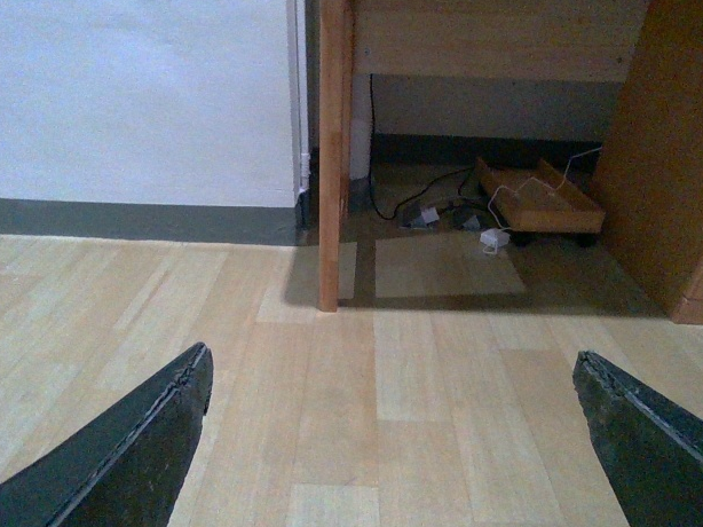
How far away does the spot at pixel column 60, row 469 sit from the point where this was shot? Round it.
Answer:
The camera is 6 centimeters from the spot at pixel column 60, row 469.
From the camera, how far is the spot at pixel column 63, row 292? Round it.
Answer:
Somewhere near 98 centimeters.
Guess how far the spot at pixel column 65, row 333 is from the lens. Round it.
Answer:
I'd say 87 centimeters.
